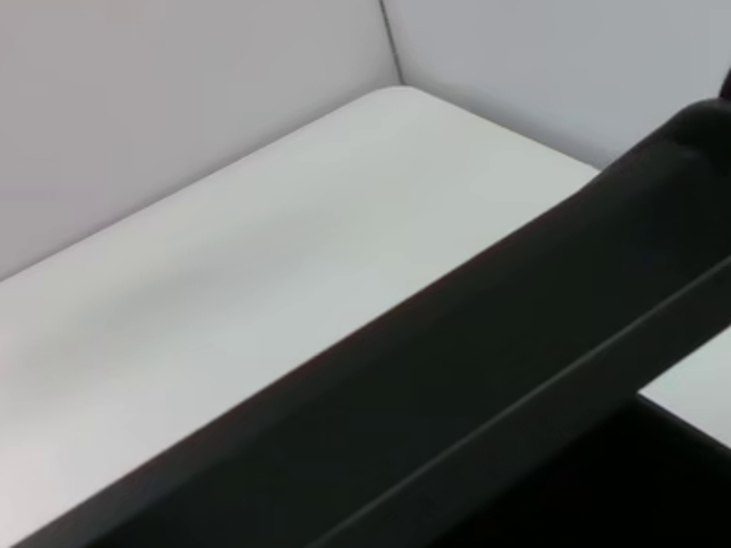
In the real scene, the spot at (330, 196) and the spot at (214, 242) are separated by eight centimetres, point to point.
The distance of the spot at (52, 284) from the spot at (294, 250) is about eighteen centimetres.
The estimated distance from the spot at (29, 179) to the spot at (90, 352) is seventeen centimetres.
